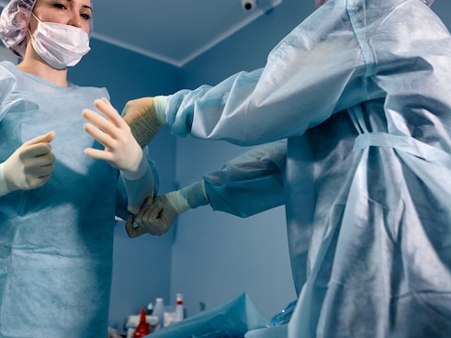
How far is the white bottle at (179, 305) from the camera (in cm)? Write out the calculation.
Opposite edges: (179, 293), (179, 321)
Actual size: about 14.1 cm
Size in the image = 321 - 293 = 28 px
Focal length: about 490 px
Depth = focal length * actual size / size in the image = 490 * 14.1 / 28 = 246.8 cm
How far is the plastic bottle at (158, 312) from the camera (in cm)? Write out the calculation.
Opposite edges: (160, 297), (158, 328)
Actual size: about 15.9 cm
Size in the image = sqrt((160 - 158)^2 + (328 - 297)^2) = 31 px
Depth = focal length * actual size / size in the image = 490 * 15.9 / 31 = 251.3 cm
